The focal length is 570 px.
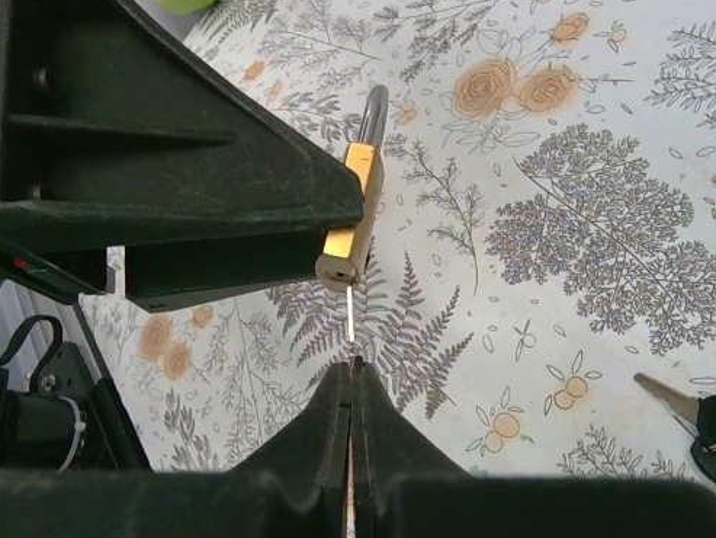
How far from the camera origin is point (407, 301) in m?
0.321

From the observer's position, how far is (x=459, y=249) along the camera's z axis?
0.313 meters

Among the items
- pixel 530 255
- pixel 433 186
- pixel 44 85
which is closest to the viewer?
pixel 44 85

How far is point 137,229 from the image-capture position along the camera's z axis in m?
0.129

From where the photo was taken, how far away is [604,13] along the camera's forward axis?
31.4 centimetres

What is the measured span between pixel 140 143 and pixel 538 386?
7.96 inches

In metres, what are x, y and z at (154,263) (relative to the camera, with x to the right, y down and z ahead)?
(-0.065, -0.002, 0.183)

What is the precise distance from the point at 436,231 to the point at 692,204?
128 mm

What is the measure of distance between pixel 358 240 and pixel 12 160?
0.079 meters

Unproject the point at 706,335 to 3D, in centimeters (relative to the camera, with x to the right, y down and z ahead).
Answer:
(14.2, 2.7, 22.9)

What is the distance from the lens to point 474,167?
1.075ft

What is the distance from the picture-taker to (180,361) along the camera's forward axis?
41.9 cm

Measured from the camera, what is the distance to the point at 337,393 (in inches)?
4.62

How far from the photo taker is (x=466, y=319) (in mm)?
295

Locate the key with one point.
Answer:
(350,320)

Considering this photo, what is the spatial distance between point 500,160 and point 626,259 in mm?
93

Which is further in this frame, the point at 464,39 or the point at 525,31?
the point at 464,39

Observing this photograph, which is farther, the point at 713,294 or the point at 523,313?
the point at 523,313
